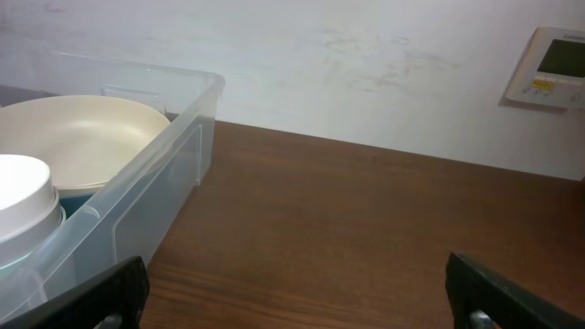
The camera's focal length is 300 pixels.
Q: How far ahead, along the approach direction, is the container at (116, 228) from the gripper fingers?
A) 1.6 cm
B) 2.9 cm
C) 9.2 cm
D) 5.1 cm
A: C) 9.2 cm
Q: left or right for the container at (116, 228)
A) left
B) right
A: A) left
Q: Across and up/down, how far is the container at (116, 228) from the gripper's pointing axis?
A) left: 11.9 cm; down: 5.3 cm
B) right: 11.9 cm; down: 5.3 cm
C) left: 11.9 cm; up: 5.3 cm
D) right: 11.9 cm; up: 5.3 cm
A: A) left: 11.9 cm; down: 5.3 cm
